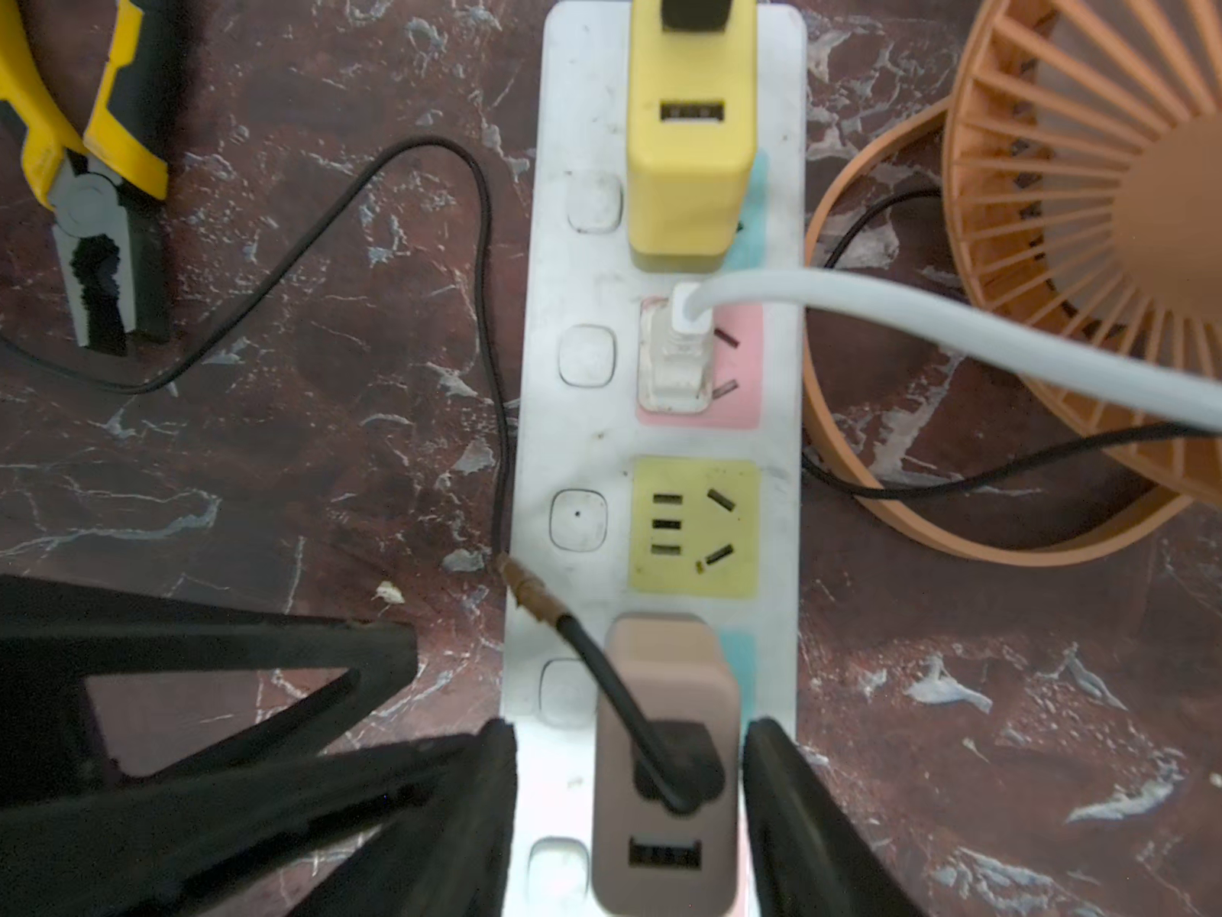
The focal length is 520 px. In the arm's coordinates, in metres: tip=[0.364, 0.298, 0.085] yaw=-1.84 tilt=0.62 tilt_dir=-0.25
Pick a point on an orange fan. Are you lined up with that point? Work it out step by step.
Orange fan: pixel (1175, 238)
Spot straight below the gripper: (631, 747)
Gap right in the image: about 0.118 m
Gap up in the image: about 0.097 m
Image right, in the arm's axes = (cos(yaw), sin(yaw)) = (cos(-1.84), sin(-1.84)) = (-0.266, -0.964)
Image up, in the arm's axes = (-sin(yaw), cos(yaw)) = (0.964, -0.266)
Move = gap right * image right + gap up * image up = 0.118 * (-0.266, -0.964) + 0.097 * (0.964, -0.266) = (0.062, -0.140) m
Goal = tip + move = (0.364, 0.298) + (0.062, -0.140) = (0.426, 0.158) m
Distance to move = sqrt(0.062^2 + (-0.140)^2) = 0.153 m
Lined up (within 0.02 m)? 0.153 >= 0.02, so no
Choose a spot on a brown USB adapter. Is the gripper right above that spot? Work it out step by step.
Brown USB adapter: pixel (664, 690)
Spot straight below the gripper: (631, 747)
Gap right in the image: about 0.005 m
Gap up in the image: about 0.011 m
Image right, in the arm's axes = (cos(yaw), sin(yaw)) = (cos(-1.84), sin(-1.84)) = (-0.266, -0.964)
Image up, in the arm's axes = (-sin(yaw), cos(yaw)) = (0.964, -0.266)
Move = gap right * image right + gap up * image up = 0.005 * (-0.266, -0.964) + 0.011 * (0.964, -0.266) = (0.009, -0.008) m
Goal = tip + move = (0.364, 0.298) + (0.009, -0.008) = (0.373, 0.290) m
Distance to move = sqrt(0.009^2 + (-0.008)^2) = 0.012 m
Lined up (within 0.02 m)? 0.012 < 0.02, so yes
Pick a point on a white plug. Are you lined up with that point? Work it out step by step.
White plug: pixel (679, 358)
Spot straight below the gripper: (631, 747)
Gap right in the image: about 0.011 m
Gap up in the image: about 0.074 m
Image right, in the arm's axes = (cos(yaw), sin(yaw)) = (cos(-1.84), sin(-1.84)) = (-0.266, -0.964)
Image up, in the arm's axes = (-sin(yaw), cos(yaw)) = (0.964, -0.266)
Move = gap right * image right + gap up * image up = 0.011 * (-0.266, -0.964) + 0.074 * (0.964, -0.266) = (0.068, -0.030) m
Goal = tip + move = (0.364, 0.298) + (0.068, -0.030) = (0.432, 0.268) m
Distance to move = sqrt(0.068^2 + (-0.030)^2) = 0.074 m
Lined up (within 0.02 m)? 0.074 >= 0.02, so no
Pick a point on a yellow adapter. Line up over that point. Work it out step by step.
Yellow adapter: pixel (688, 159)
Spot straight below the gripper: (631, 747)
Gap right in the image: about 0.010 m
Gap up in the image: about 0.103 m
Image right, in the arm's axes = (cos(yaw), sin(yaw)) = (cos(-1.84), sin(-1.84)) = (-0.266, -0.964)
Image up, in the arm's axes = (-sin(yaw), cos(yaw)) = (0.964, -0.266)
Move = gap right * image right + gap up * image up = 0.010 * (-0.266, -0.964) + 0.103 * (0.964, -0.266) = (0.097, -0.037) m
Goal = tip + move = (0.364, 0.298) + (0.097, -0.037) = (0.461, 0.261) m
Distance to move = sqrt(0.097^2 + (-0.037)^2) = 0.104 m
Lined up before the move (within 0.02 m)? 0.104 >= 0.02, so no
